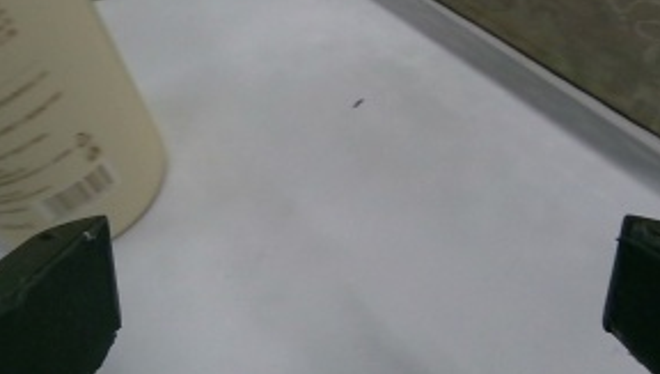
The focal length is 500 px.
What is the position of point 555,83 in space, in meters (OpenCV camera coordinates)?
(0.100, -0.046, 0.224)

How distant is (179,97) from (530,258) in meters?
0.17

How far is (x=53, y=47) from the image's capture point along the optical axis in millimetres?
137

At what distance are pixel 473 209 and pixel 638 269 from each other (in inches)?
4.36

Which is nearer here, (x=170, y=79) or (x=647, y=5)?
(x=647, y=5)

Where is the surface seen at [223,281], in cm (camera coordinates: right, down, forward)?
(-3.9, 3.5, 18.2)

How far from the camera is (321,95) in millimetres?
231

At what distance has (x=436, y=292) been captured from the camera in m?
0.17

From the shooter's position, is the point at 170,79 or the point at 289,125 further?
the point at 170,79

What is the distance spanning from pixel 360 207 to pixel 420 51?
0.304 feet

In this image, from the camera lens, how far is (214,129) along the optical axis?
22.4 centimetres

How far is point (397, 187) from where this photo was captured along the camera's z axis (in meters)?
0.20

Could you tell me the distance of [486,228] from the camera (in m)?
0.19

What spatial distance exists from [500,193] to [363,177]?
0.177 ft

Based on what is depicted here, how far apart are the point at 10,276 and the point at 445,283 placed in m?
0.14

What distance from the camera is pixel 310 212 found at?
196mm

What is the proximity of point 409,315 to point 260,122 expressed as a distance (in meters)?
0.11

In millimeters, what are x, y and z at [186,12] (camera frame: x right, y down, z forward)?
(-79, -96, 274)

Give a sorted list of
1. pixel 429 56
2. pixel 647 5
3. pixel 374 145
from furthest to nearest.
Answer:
pixel 429 56 → pixel 374 145 → pixel 647 5

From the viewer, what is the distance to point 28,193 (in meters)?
0.15

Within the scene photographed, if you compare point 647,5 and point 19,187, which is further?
point 647,5

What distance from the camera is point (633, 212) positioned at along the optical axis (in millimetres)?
187

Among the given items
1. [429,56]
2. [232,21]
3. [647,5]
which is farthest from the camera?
[232,21]
